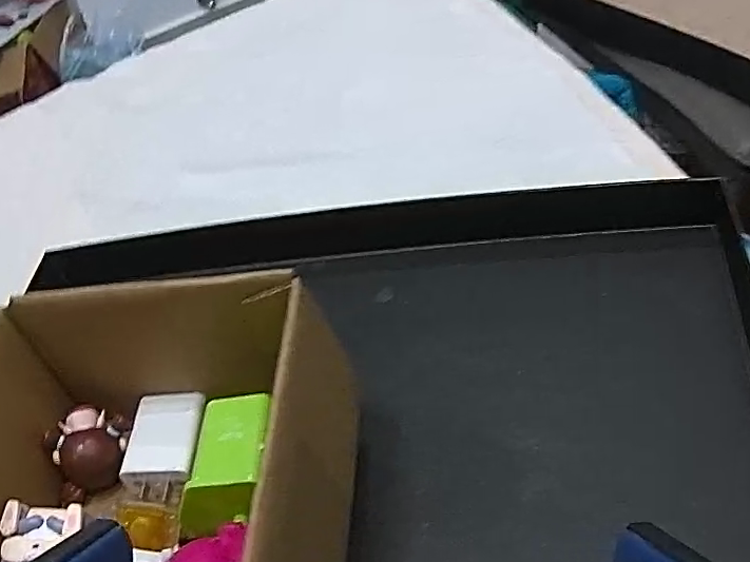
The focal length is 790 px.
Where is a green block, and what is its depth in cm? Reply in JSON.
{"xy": [234, 422], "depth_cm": 32.3}
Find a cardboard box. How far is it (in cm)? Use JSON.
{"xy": [0, 79], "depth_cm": 142.1}
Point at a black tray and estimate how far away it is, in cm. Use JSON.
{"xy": [562, 360], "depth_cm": 37.5}
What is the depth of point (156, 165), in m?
0.563
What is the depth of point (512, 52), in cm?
55.5
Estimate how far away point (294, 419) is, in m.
0.281
